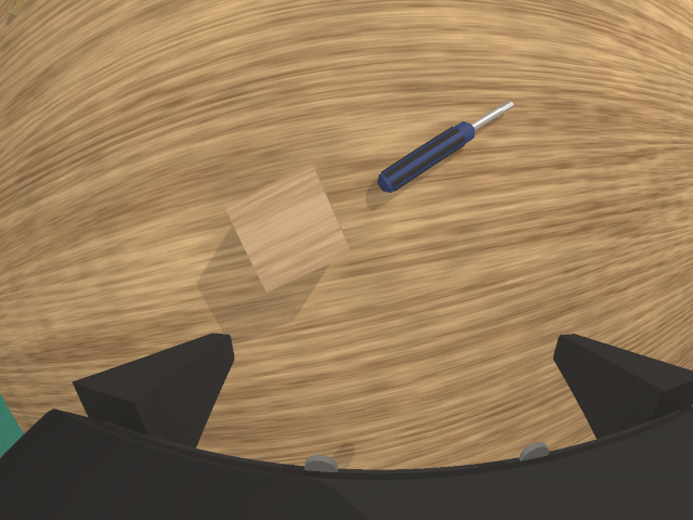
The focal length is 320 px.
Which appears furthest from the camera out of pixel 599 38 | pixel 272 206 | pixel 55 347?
pixel 55 347

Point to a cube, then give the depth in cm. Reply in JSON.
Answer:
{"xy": [288, 228], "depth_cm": 13.4}

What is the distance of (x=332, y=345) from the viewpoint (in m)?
0.192

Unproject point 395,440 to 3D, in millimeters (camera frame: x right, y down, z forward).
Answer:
(35, 135, 213)

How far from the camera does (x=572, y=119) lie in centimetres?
16.8

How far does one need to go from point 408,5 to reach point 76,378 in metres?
0.362

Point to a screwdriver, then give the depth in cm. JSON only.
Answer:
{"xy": [433, 152], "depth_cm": 15.8}

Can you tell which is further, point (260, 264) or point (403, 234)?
point (403, 234)

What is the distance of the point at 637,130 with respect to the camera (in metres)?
0.171

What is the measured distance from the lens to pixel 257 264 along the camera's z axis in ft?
0.447

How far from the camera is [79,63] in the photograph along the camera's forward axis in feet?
0.458

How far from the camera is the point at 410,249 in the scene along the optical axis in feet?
0.595

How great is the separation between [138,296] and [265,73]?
0.156 m

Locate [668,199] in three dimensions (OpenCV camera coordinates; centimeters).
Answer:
(29.4, -5.6, 18.6)

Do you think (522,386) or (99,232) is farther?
(522,386)

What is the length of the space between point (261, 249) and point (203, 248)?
0.061 metres

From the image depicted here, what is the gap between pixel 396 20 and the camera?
15.1cm

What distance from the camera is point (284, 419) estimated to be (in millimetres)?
203

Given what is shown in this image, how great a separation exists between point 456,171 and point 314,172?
0.089 meters
